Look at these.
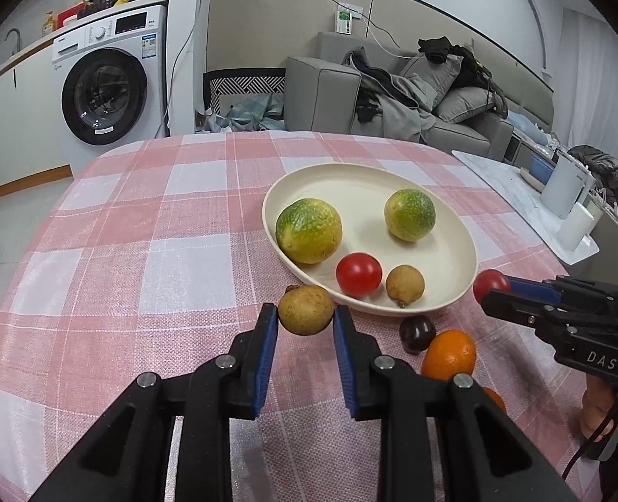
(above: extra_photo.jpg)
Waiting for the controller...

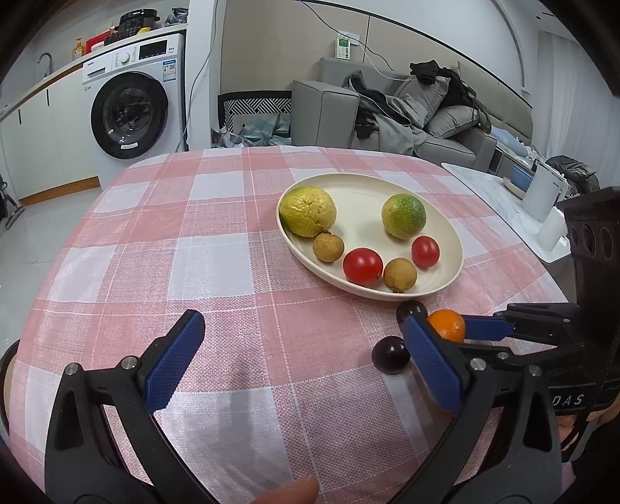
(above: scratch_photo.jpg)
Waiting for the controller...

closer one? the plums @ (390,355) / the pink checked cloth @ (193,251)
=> The plums.
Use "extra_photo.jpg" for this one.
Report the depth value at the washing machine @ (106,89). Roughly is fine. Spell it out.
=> Eight hundred fifty-one millimetres.
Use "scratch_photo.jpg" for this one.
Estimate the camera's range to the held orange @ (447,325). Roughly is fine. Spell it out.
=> One hundred twenty-four millimetres.
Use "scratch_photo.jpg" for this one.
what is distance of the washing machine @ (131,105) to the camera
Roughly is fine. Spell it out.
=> Nine hundred thirty-four millimetres.
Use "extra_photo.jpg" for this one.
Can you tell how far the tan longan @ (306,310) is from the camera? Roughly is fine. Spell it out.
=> One hundred eleven millimetres.
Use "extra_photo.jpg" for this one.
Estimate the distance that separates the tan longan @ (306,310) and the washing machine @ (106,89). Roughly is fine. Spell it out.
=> One thousand five hundred thirty-three millimetres.
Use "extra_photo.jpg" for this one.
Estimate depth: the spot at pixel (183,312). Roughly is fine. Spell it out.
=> One hundred fifty-eight millimetres.
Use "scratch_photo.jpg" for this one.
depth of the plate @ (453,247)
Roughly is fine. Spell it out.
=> Two hundred sixteen millimetres.
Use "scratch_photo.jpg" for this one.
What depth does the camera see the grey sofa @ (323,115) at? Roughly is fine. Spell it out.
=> Nine hundred forty-five millimetres.
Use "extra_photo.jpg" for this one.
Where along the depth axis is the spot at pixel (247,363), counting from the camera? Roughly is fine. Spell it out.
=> Eighty millimetres.
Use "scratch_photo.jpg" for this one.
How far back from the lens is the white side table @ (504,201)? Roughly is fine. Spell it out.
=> Six hundred fifty-five millimetres.
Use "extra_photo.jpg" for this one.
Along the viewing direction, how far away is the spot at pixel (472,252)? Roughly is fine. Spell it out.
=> Two hundred five millimetres.
